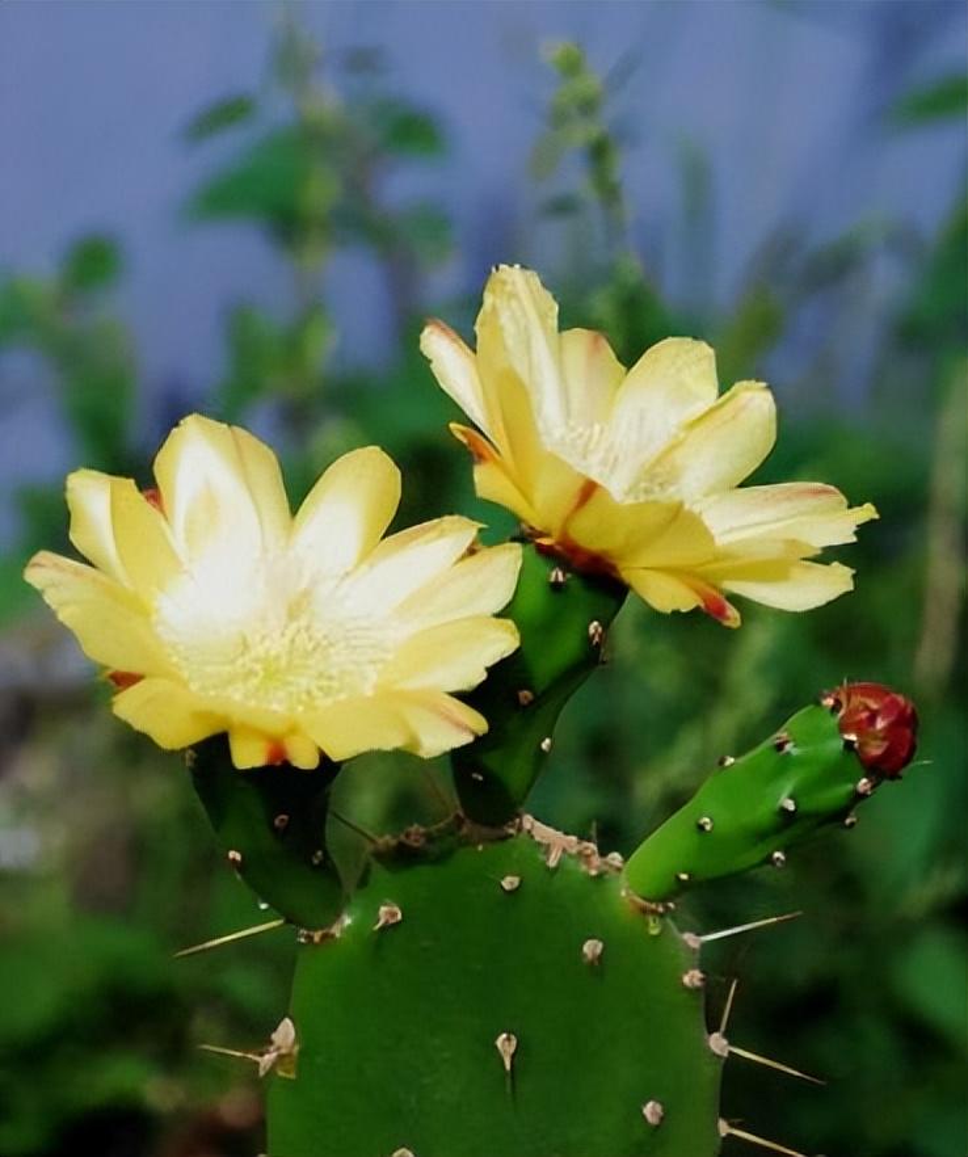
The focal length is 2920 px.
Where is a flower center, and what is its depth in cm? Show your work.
Pixel: (272, 646)
Opposite edges: (156, 627), (384, 659)
Span in the image = sqrt((384 - 156)**2 + (659 - 627)**2) = 230 px
True span ~ 3.5 cm
Distance from the camera = focal length * true span / span in the image = 2920 * 3.5 / 230 = 44.4 cm
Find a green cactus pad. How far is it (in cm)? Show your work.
Pixel: (500, 1017)
Opposite edges: (295, 1021), (701, 1013)
Span in the image = sqrt((701 - 295)**2 + (1021 - 1013)**2) = 406 px
True span ~ 6.5 cm
Distance from the camera = focal length * true span / span in the image = 2920 * 6.5 / 406 = 46.7 cm
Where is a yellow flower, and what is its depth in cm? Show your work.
Pixel: (278, 605)
Opposite edges: (38, 554), (503, 656)
Span in the image = sqrt((503 - 38)**2 + (656 - 554)**2) = 476 px
True span ~ 7.1 cm
Distance from the camera = focal length * true span / span in the image = 2920 * 7.1 / 476 = 43.6 cm
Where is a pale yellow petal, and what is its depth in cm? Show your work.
Pixel: (786, 514)
Opposite edges: (702, 512), (876, 516)
Span in the image = sqrt((876 - 702)**2 + (516 - 512)**2) = 174 px
True span ~ 2.7 cm
Distance from the camera = focal length * true span / span in the image = 2920 * 2.7 / 174 = 45.3 cm
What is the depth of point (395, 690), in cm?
42.3
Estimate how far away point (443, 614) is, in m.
0.43
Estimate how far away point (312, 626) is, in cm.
45.0
